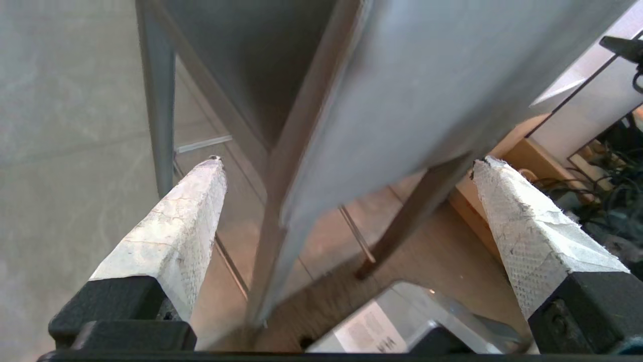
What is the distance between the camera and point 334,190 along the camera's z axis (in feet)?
0.939

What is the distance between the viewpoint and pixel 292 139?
241mm

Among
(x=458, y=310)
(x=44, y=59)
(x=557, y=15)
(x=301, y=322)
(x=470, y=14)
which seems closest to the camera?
(x=470, y=14)

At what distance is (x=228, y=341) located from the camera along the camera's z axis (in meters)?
0.691

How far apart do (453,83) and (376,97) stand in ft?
0.248

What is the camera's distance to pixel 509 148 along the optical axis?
1.120 metres

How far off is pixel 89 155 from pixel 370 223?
2.612ft

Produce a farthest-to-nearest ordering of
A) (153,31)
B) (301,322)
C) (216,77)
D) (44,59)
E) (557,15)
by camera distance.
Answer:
(44,59)
(301,322)
(153,31)
(216,77)
(557,15)

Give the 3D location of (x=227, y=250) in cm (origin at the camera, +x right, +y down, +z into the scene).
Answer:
(-23.7, 16.1, 81.2)

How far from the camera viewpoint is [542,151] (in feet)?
3.700

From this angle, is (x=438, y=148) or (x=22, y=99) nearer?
(x=438, y=148)

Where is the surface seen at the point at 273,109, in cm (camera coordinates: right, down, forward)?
(-4.8, -7.3, 31.5)

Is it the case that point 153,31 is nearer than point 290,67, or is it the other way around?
point 290,67

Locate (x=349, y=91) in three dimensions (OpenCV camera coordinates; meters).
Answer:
(0.016, -0.054, 0.189)

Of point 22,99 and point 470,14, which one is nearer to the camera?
point 470,14

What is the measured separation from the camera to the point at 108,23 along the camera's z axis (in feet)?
3.814

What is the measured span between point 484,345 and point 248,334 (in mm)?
467

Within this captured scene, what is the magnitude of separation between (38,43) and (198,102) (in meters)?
0.507

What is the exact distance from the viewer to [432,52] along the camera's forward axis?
0.194m

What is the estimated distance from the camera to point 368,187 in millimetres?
325

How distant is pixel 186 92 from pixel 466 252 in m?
1.066

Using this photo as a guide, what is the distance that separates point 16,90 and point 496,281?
1.509m

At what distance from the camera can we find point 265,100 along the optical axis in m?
0.322
